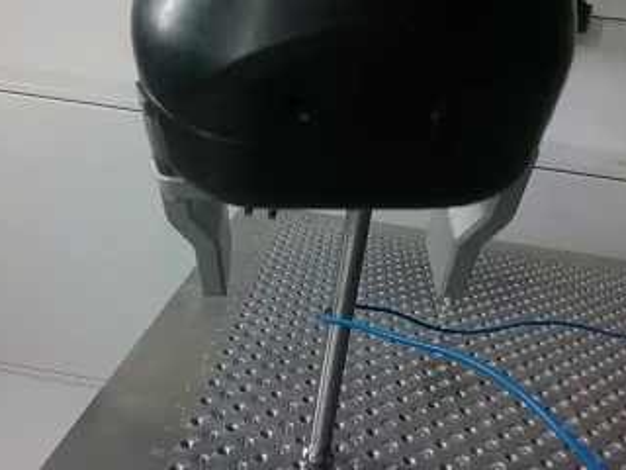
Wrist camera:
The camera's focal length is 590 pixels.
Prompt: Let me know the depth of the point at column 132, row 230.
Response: About 1.297 metres.

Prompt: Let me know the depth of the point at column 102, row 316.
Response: About 1.383 metres.

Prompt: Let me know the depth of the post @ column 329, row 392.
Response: About 0.301 metres.

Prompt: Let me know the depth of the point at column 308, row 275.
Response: About 0.564 metres.

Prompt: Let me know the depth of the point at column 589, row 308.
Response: About 0.587 metres.

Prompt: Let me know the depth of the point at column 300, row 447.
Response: About 0.325 metres.

